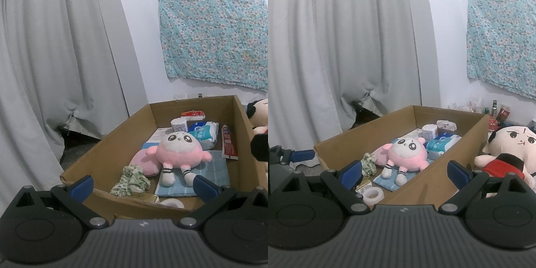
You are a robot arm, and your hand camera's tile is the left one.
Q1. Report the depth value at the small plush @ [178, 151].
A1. It's 11.5 inches away.

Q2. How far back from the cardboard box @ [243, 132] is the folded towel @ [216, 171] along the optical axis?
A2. It's 1.5 inches farther away.

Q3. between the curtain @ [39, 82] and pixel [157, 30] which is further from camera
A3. Pixel [157, 30] sits farther back.

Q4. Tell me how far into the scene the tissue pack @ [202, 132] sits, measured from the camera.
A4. The depth is 14.0 inches.

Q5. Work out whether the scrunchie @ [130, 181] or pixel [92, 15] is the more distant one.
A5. Pixel [92, 15] is deeper.

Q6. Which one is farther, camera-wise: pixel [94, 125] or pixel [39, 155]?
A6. Pixel [94, 125].

